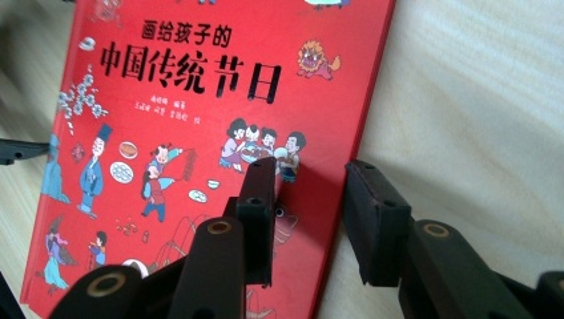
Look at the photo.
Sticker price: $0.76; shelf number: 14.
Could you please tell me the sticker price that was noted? $0.76
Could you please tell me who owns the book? Sorry, the photo can't show that.
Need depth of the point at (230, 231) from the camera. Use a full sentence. The range from the camera to the point at (230, 231) is 6.7 centimetres.
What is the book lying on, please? A pale, wood-grained surface.
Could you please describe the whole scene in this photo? A red book with a Chinese title and small colourful drawings of people lies on a pale, wood-grained surface. The black jaws of a gripper reach in from the bottom of the view, on either side of the book's right edge.
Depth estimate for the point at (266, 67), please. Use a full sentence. Judging by eye, the point at (266, 67) is 10.6 centimetres from the camera.
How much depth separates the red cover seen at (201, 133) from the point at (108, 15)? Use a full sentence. Relative to the camera, the point at (108, 15) is deeper than the red cover seen at (201, 133) by 3.4 centimetres.
